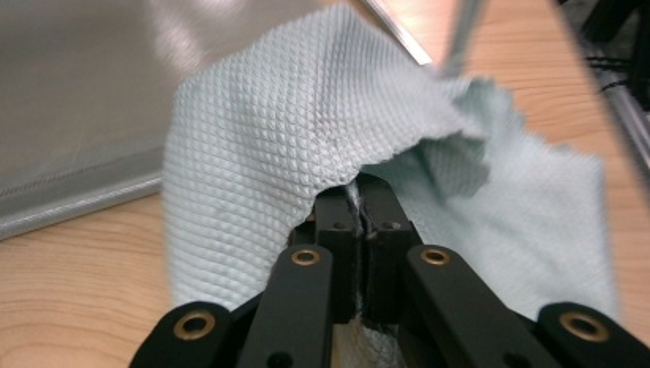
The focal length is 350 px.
**Question:** Distance of the surface at (503, 163) relative to the surface at (427, 207) in inches?
**Answer:** 1.7 inches

**Question:** Distance of the surface at (461, 75) relative to the surface at (457, 165) in inches?
**Answer:** 3.9 inches

**Question:** Distance of the surface at (517, 184) relative to the surface at (535, 100) in inches?
**Answer:** 3.2 inches

**Question:** How far is the surface at (535, 100) from me, looking through this camera in inches?
**Answer:** 7.3 inches

**Question:** Work out which of the surface at (461, 75) and the surface at (461, 245) is closer to the camera.
**Answer:** the surface at (461, 245)

**Question:** Could you estimate how far the surface at (427, 207) is from the camera in inches?
**Answer:** 4.8 inches

**Question:** Can you tell how far the surface at (517, 184) is from the camera in inches?
**Answer:** 5.1 inches

**Question:** What's the distance to the surface at (457, 165) from the camera position in inches?
**Answer:** 4.9 inches

